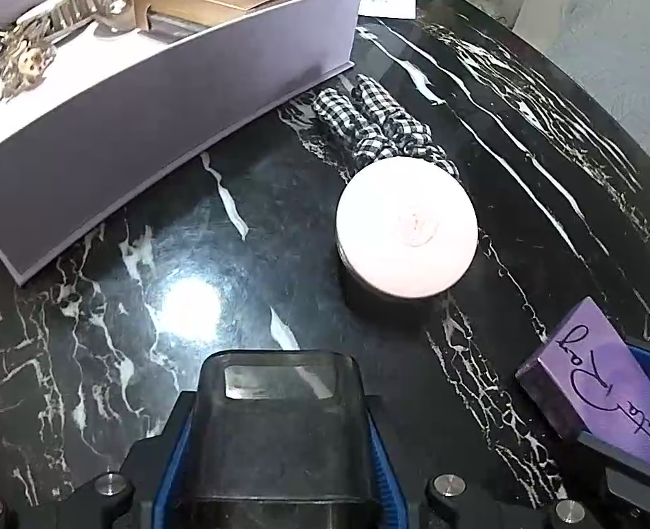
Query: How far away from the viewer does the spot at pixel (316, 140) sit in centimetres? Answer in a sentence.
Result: The spot at pixel (316, 140) has a depth from the camera of 20.2 centimeters.
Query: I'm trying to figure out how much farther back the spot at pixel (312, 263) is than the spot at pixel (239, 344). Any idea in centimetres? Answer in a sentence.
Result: The extra depth of the spot at pixel (312, 263) over the spot at pixel (239, 344) is 2.3 centimeters.
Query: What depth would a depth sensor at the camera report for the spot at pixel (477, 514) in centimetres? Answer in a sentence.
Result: The spot at pixel (477, 514) appears at a camera distance of 6.7 centimeters.
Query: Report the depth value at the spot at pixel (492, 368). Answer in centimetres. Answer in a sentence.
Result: Looking through the camera, the spot at pixel (492, 368) is about 14.9 centimeters away.
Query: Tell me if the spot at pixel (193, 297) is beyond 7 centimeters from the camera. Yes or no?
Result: yes
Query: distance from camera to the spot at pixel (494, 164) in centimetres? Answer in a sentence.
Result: The depth of the spot at pixel (494, 164) is 21.9 centimeters.
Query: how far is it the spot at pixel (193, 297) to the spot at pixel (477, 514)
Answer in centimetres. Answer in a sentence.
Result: Taking depth into account, the spot at pixel (193, 297) and the spot at pixel (477, 514) are 11.5 centimeters apart.
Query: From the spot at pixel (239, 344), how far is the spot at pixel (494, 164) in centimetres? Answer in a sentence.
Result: The estimated distance from the spot at pixel (494, 164) to the spot at pixel (239, 344) is 16.9 centimeters.
